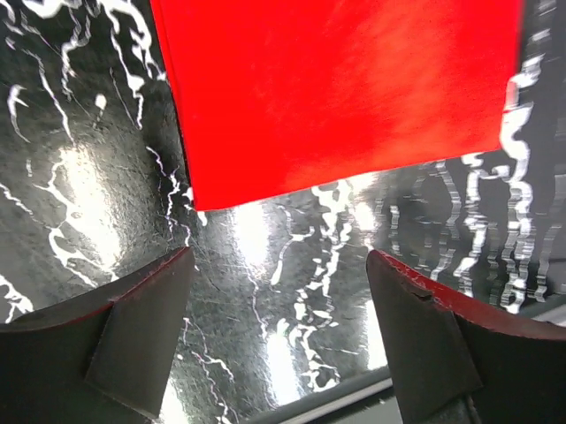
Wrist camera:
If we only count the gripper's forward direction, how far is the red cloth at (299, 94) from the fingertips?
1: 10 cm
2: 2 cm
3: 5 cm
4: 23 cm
1: 10 cm
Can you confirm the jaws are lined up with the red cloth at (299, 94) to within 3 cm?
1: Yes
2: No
1: Yes
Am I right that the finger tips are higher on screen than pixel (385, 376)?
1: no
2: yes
2: yes
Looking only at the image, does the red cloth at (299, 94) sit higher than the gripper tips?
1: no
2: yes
2: yes
